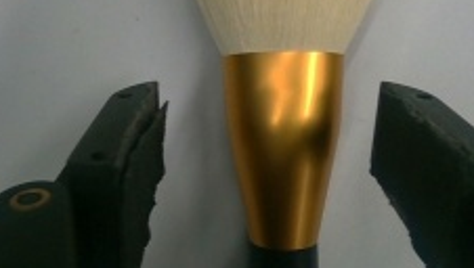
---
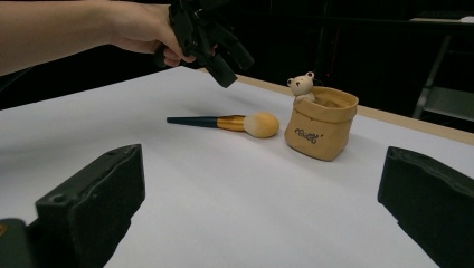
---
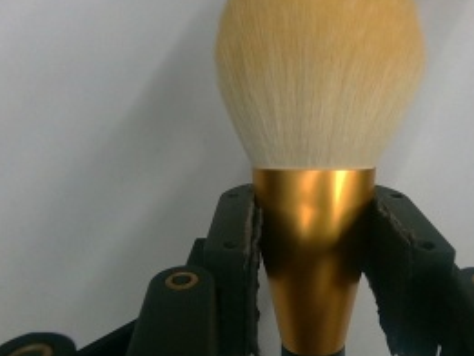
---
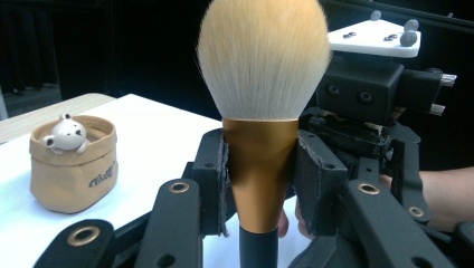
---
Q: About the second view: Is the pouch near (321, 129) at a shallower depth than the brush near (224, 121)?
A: yes
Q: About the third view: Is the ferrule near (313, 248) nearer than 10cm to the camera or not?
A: yes
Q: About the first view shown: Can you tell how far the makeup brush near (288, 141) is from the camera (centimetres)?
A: 10.6cm
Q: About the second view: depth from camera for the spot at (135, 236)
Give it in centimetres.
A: 22.6cm
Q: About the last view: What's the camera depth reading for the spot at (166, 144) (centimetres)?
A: 39.7cm
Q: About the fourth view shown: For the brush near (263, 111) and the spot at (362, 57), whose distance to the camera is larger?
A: the spot at (362, 57)
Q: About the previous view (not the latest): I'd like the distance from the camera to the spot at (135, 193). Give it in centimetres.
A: 14.3cm
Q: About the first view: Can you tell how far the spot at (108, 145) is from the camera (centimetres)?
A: 7.3cm
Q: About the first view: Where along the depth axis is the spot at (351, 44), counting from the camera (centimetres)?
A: 12.8cm
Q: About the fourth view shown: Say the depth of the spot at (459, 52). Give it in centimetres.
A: 109.6cm
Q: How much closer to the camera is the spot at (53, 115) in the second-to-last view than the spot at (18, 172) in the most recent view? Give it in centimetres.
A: 13.7cm
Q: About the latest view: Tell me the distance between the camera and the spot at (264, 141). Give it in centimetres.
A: 7.7cm
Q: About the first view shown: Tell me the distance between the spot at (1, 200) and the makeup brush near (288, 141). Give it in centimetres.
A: 6.1cm
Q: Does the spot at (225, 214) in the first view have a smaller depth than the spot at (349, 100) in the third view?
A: no
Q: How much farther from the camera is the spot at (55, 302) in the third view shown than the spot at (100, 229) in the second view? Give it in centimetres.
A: 7.4cm
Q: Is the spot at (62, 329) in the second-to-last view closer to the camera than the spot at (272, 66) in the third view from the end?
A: yes
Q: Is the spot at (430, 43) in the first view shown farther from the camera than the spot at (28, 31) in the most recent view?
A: no
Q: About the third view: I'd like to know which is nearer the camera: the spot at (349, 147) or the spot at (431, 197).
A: the spot at (349, 147)
